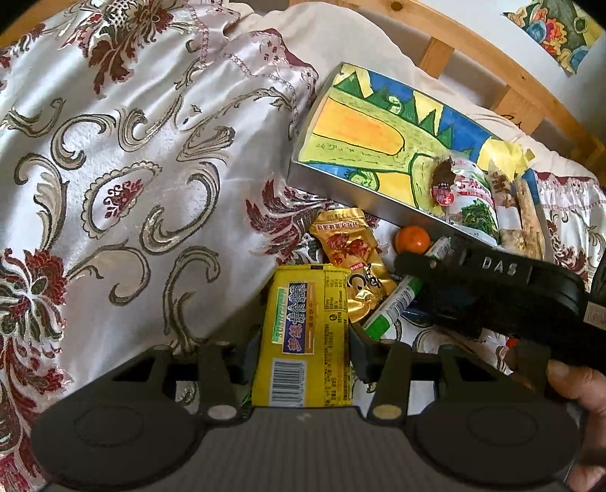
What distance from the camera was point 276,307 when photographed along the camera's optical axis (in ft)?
0.516

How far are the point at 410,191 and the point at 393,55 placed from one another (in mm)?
257

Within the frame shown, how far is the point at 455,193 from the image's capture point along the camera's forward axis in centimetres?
29.8

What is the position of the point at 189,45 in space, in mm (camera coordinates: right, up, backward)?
(-133, 251, -230)

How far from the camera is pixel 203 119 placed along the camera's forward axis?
0.226 meters

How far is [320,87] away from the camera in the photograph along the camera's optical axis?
0.310 meters

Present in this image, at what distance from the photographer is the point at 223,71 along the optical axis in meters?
0.238

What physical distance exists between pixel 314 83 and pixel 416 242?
0.228 meters

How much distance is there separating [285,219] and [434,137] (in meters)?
0.277

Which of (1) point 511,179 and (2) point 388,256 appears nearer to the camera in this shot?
(2) point 388,256

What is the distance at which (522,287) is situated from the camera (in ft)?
0.360

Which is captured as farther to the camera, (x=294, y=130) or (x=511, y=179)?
(x=511, y=179)

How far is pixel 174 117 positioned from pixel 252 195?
0.390ft

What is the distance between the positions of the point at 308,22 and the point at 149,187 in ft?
1.126

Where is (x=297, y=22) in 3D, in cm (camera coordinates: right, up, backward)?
(-1.1, 34.8, -29.5)

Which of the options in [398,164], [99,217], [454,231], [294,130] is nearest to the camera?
[99,217]

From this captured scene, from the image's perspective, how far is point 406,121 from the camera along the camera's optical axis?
0.350 meters

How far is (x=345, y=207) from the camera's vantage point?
26.3cm

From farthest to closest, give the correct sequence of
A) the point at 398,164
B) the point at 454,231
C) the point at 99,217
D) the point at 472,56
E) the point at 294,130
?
1. the point at 472,56
2. the point at 398,164
3. the point at 294,130
4. the point at 454,231
5. the point at 99,217

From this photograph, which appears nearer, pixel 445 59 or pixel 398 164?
pixel 398 164

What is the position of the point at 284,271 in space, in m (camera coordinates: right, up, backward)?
(-0.013, -0.005, -0.176)

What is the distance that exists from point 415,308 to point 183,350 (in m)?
0.173

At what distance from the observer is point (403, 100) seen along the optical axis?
35.5 cm
